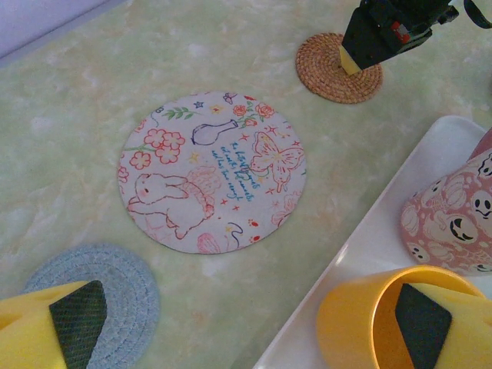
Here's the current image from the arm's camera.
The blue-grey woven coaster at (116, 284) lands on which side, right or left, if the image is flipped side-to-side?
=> right
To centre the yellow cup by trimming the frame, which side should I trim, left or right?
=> left
